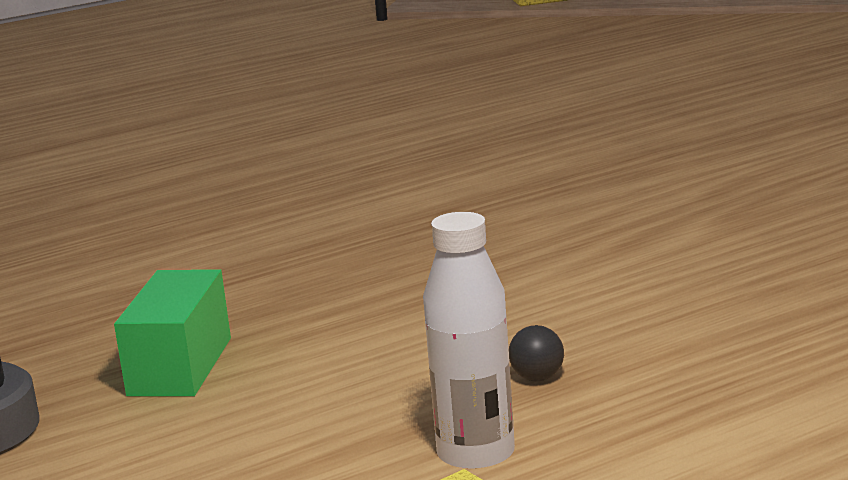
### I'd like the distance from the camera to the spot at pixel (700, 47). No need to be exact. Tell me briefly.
From the lens, the spot at pixel (700, 47) is about 1704 mm away.

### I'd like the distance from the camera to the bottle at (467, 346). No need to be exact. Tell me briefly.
From the lens, the bottle at (467, 346) is about 853 mm away.

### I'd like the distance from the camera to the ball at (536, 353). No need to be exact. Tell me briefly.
From the lens, the ball at (536, 353) is about 958 mm away.

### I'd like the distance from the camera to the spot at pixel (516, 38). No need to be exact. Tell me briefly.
From the lens, the spot at pixel (516, 38) is about 1809 mm away.

